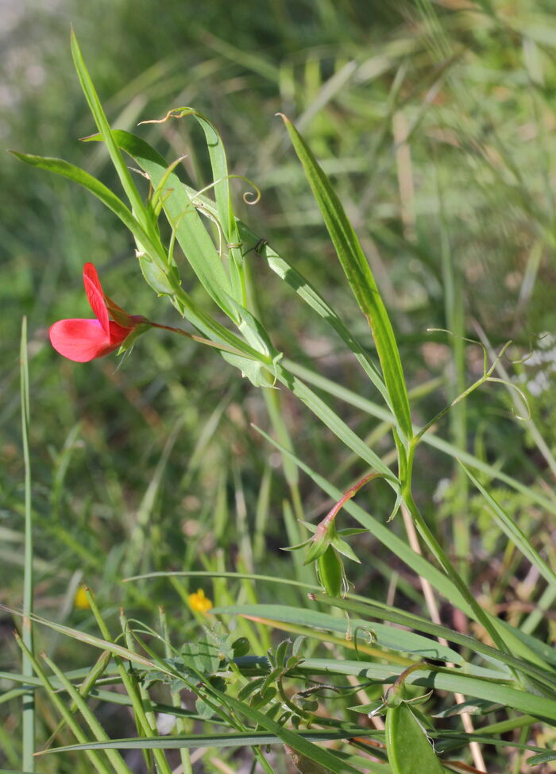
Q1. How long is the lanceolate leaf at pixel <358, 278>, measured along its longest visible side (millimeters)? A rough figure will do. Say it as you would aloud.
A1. fifty millimetres

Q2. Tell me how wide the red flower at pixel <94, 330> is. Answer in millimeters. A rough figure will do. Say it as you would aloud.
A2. eleven millimetres

